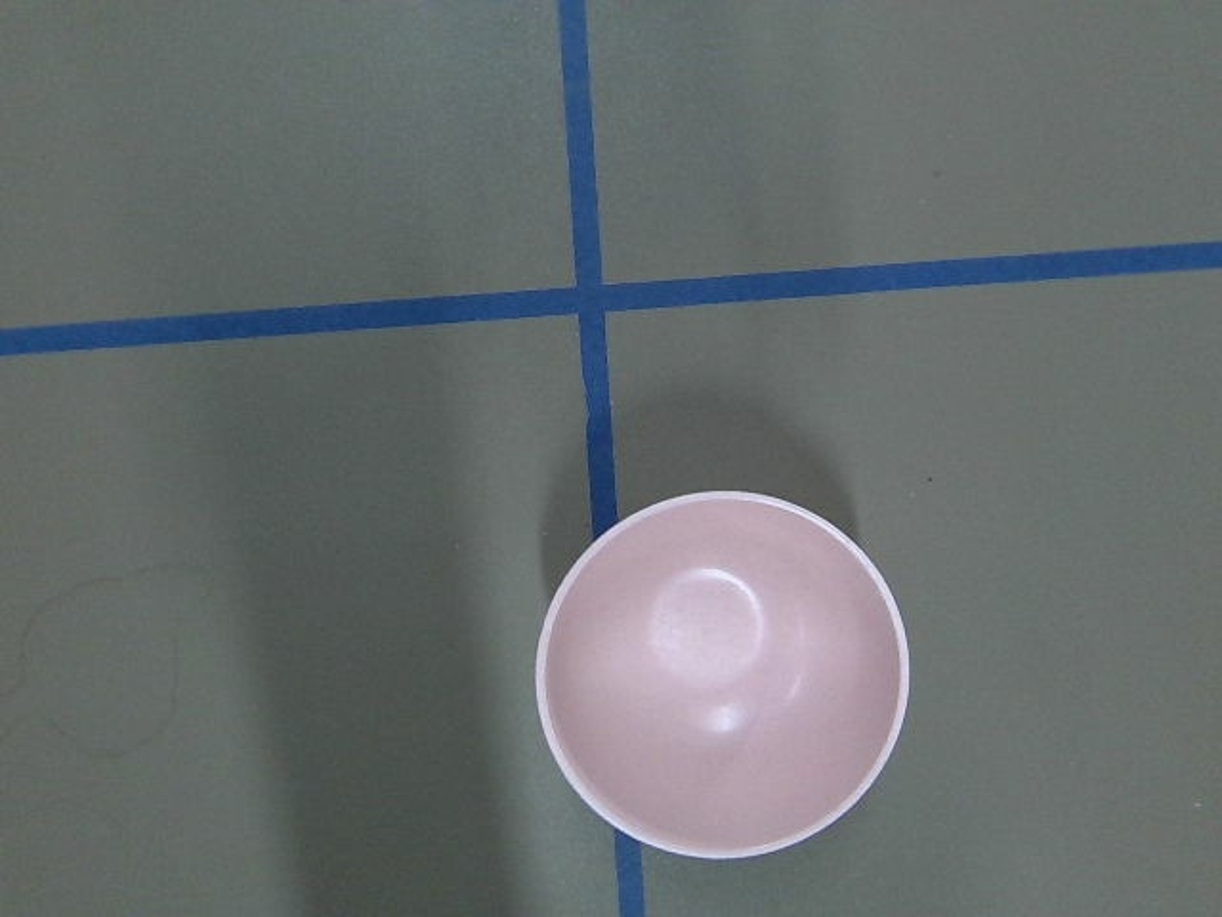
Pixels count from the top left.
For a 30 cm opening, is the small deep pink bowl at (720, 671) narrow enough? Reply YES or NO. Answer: YES
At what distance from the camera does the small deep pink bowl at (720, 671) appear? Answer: about 34.2 cm
